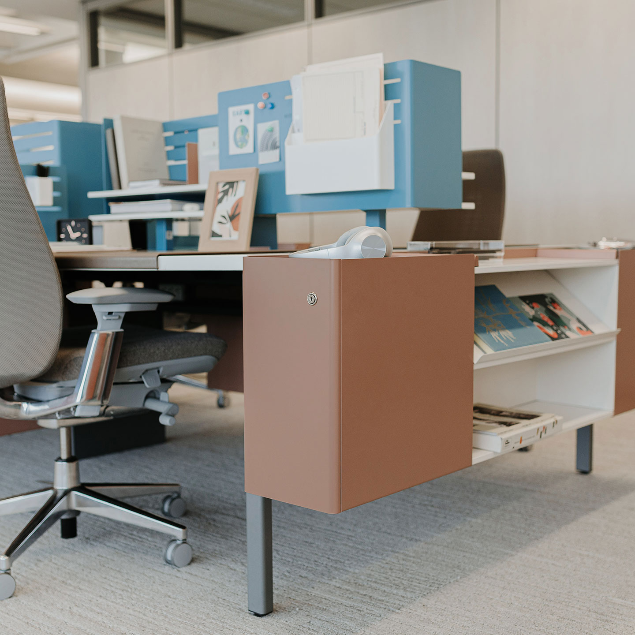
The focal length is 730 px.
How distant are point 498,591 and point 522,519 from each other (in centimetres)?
49

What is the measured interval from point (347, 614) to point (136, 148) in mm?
2119

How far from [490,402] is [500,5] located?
2647mm

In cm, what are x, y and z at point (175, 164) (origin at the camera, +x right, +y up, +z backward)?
(-60, 64, -305)

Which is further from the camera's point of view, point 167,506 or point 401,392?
point 167,506

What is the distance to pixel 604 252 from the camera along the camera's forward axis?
2207mm

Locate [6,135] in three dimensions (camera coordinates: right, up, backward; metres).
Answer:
(-0.60, 0.35, -1.40)

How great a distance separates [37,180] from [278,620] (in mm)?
2221

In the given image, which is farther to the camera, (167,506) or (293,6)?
(293,6)

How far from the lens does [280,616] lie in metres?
1.49

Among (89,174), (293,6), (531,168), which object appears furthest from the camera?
(293,6)

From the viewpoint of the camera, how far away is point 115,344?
157cm

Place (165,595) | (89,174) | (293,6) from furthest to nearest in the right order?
1. (293,6)
2. (89,174)
3. (165,595)

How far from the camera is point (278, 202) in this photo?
2240 mm

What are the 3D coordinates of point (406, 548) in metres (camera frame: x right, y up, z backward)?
(0.23, -0.59, -1.85)

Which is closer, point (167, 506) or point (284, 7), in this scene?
point (167, 506)

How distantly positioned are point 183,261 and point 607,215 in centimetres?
289

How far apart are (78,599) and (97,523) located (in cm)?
46

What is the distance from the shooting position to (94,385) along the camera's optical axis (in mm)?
1558

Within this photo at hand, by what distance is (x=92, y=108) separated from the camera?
6.30m

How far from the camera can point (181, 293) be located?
9.18 ft

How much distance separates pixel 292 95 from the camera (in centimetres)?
213

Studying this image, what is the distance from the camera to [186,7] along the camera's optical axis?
5441 mm
